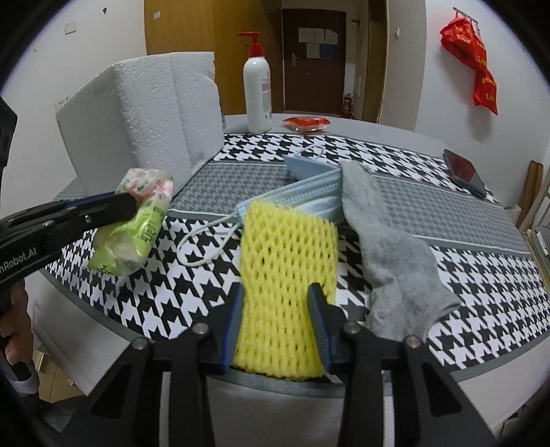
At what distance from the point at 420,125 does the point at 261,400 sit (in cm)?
144.4

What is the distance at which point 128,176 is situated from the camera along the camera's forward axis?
12.2cm

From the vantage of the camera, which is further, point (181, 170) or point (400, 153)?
point (400, 153)

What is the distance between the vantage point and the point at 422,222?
0.179 m

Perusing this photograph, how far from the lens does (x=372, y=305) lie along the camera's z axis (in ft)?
0.380

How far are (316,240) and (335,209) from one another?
0.038 m

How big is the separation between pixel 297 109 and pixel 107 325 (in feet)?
13.120

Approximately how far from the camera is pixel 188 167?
23.2cm

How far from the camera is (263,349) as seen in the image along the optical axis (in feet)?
0.326

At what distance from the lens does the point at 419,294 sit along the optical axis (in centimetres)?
11.0

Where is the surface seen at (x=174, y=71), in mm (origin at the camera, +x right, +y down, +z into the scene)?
(-107, -172, 154)

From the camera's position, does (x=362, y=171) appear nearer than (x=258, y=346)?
No

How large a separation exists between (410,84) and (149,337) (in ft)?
5.315

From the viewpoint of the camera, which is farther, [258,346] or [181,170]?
[181,170]

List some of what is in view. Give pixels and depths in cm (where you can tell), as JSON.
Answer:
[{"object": "red packet", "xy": [305, 124], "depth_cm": 33.0}, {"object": "dark phone", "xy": [463, 171]}, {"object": "white pump bottle", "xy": [257, 86], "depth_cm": 28.8}, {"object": "yellow foam net", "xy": [285, 261]}, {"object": "houndstooth cloth", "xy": [419, 164], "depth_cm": 27.5}, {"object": "foam box", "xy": [144, 116], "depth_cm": 14.2}]

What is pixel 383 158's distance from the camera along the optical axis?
281mm

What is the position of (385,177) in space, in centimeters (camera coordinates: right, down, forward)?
(14.2, -7.3, 23.9)

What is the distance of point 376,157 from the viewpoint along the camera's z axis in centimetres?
28.2
